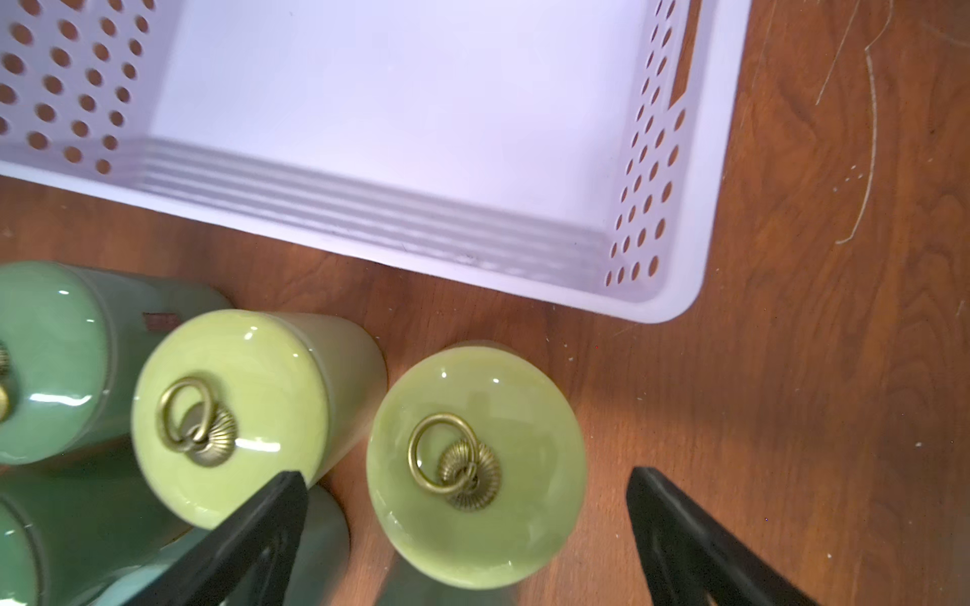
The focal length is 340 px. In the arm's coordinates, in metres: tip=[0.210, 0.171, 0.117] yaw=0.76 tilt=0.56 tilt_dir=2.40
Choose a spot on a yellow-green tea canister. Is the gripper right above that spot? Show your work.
Yellow-green tea canister: pixel (502, 399)
Spot straight below the gripper: (474, 472)
Gap right in the image ≈ 0.009 m
Gap up in the image ≈ 0.020 m
Image right, in the arm's axes = (cos(yaw), sin(yaw)) = (cos(0.76), sin(0.76)) = (0.725, 0.689)
Image up, in the arm's axes = (-sin(yaw), cos(yaw)) = (-0.689, 0.725)
Move = gap right × image right + gap up × image up = 0.009 × (0.725, 0.689) + 0.020 × (-0.689, 0.725) = (-0.007, 0.021) m
Goal = tip + move = (0.210, 0.171) + (-0.007, 0.021) = (0.203, 0.192) m
Length of the move = √((-0.007)² + 0.021²) = 0.022 m
Lined up (within 0.02 m)? 0.022 ≥ 0.02, so no
